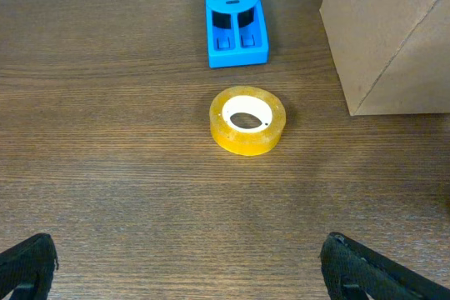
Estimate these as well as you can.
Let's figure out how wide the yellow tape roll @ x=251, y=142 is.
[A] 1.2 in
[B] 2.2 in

B

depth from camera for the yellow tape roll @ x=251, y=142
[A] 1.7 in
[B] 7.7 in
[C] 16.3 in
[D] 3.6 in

B

